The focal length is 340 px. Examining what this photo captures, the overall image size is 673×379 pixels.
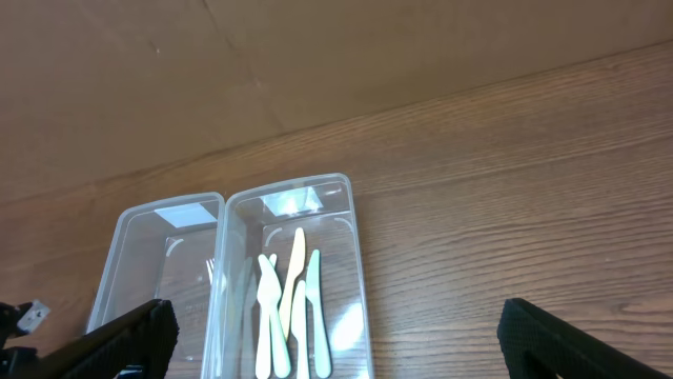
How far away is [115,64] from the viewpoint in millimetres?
493

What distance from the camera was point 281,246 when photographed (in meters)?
0.545

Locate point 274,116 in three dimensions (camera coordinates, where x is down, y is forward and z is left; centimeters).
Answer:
(-13.0, 61.9, 10.6)

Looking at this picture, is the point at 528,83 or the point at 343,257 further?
the point at 528,83

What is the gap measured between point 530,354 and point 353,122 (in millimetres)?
576

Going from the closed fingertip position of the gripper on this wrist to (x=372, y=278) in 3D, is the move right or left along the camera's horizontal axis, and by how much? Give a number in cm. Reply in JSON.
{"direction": "right", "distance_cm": 5.7}

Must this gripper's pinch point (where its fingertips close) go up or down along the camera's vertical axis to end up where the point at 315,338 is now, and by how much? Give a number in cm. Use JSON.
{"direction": "down", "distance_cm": 16.9}

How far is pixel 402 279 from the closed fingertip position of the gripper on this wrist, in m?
0.404

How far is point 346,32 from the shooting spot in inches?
18.89

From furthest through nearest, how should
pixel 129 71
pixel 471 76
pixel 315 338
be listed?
1. pixel 471 76
2. pixel 129 71
3. pixel 315 338

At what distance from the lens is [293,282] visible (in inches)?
19.87

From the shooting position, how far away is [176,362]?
0.503m

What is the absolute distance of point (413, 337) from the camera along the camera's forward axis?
17.22 inches

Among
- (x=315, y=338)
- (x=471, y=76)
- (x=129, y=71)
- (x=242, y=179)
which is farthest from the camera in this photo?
(x=242, y=179)

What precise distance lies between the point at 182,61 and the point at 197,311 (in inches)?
14.99

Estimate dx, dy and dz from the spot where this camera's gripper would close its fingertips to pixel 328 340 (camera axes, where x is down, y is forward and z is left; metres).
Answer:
(0.171, 0.365, 0.006)

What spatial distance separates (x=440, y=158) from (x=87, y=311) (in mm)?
656

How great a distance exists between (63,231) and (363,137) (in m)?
0.644

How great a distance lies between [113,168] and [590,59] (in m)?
0.923

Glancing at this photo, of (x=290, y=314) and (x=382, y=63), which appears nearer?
(x=290, y=314)

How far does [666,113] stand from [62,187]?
1.125 m

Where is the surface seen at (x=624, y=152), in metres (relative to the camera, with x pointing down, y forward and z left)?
(-0.051, 0.477, -0.411)

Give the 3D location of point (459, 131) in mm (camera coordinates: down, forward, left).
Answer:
(-95, 564, -208)

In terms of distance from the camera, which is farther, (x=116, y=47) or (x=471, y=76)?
(x=471, y=76)

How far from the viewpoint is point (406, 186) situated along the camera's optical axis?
0.542m

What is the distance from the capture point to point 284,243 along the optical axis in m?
0.546

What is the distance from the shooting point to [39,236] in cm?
71.2
